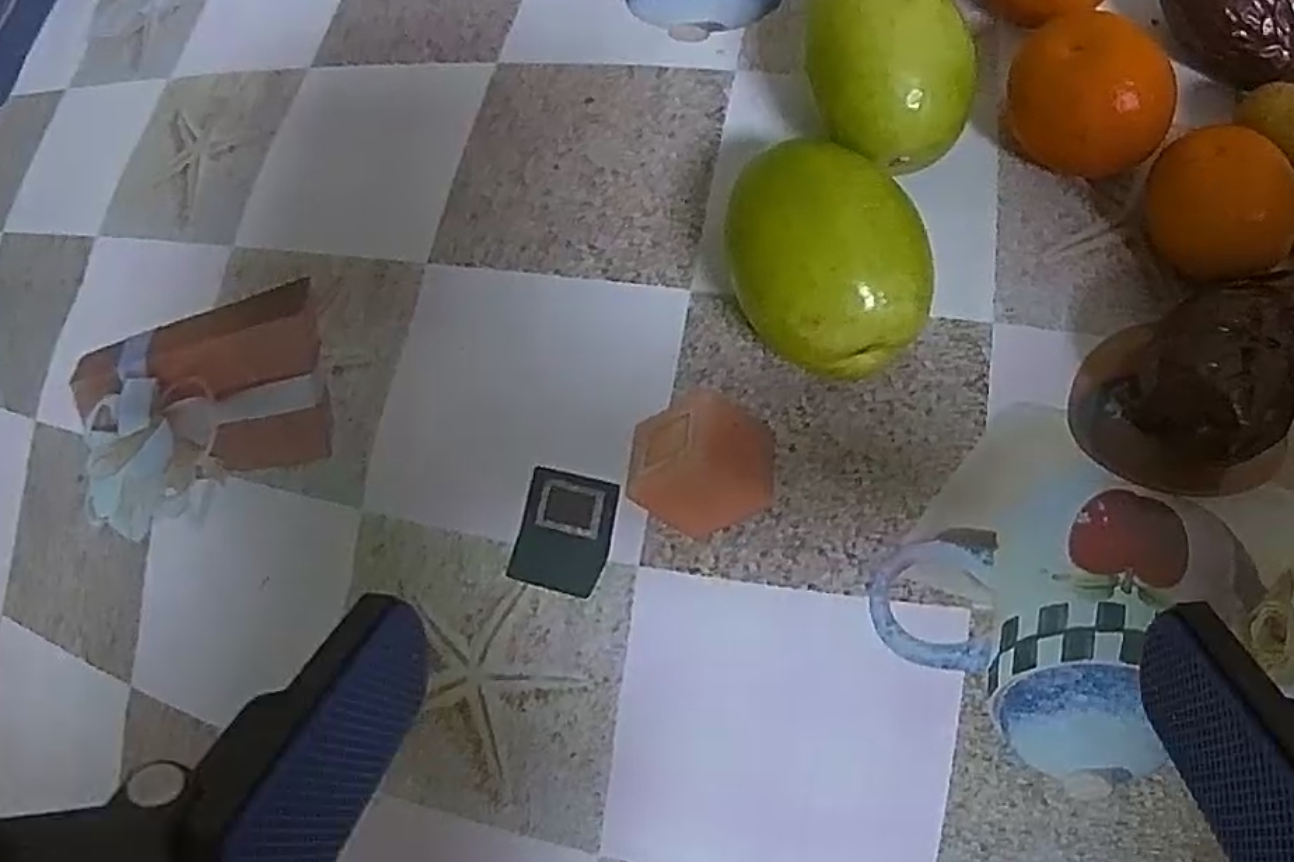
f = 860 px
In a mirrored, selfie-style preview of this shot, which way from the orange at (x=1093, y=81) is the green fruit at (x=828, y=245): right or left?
right

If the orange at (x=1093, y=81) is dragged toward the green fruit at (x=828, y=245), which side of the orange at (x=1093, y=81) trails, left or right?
right

